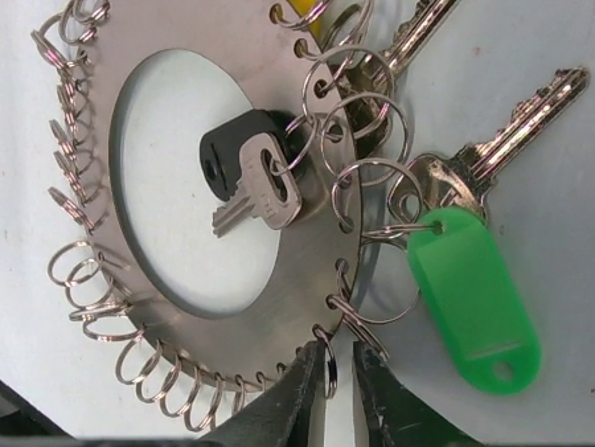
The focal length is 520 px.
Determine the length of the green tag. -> 4.9 centimeters
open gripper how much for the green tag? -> 2.2 centimeters
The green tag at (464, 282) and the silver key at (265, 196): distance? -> 5.8 centimeters
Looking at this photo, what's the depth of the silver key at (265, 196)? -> 14.1 centimeters
